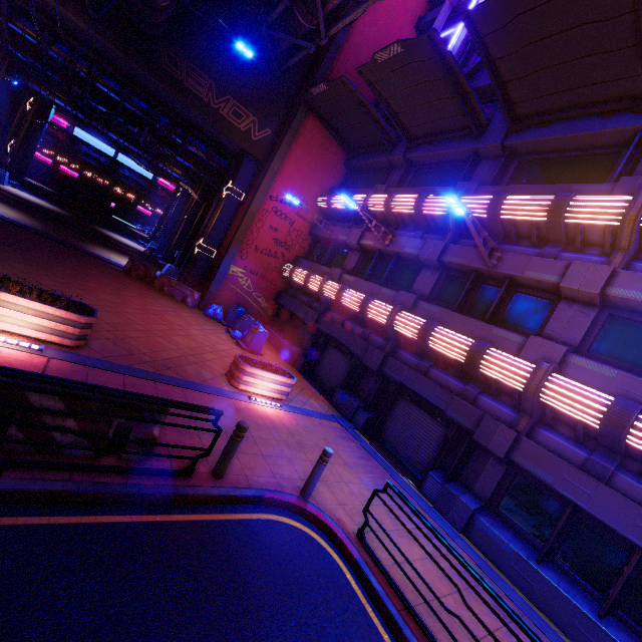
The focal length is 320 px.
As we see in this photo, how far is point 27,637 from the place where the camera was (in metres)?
2.83

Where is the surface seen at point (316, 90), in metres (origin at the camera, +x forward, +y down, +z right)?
(15.69, -11.25, -0.22)

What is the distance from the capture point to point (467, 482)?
901cm

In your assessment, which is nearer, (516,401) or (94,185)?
(516,401)

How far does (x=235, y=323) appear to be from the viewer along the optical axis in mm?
16828

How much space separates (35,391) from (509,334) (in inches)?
406

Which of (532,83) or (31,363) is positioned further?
(532,83)

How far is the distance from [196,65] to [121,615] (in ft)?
68.0

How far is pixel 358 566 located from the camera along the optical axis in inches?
214

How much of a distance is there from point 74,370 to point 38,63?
20.0 m

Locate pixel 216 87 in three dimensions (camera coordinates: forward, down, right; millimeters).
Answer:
(16750, -12170, -5470)

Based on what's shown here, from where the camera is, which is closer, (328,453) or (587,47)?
(328,453)

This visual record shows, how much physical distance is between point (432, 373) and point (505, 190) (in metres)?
6.71

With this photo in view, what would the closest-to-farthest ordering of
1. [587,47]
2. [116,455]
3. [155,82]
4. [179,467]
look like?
[116,455] < [179,467] < [587,47] < [155,82]

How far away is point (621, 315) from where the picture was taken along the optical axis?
26.0 feet

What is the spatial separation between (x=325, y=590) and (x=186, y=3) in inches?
831

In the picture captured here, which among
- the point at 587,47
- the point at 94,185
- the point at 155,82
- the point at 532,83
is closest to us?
the point at 587,47

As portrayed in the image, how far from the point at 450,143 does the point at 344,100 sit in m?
5.65

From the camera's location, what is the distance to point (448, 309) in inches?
447

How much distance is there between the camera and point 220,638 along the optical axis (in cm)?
356

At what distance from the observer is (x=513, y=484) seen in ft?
27.8

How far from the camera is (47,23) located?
589 inches

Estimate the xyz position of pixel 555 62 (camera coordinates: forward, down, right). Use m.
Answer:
(9.06, -7.29, 6.61)
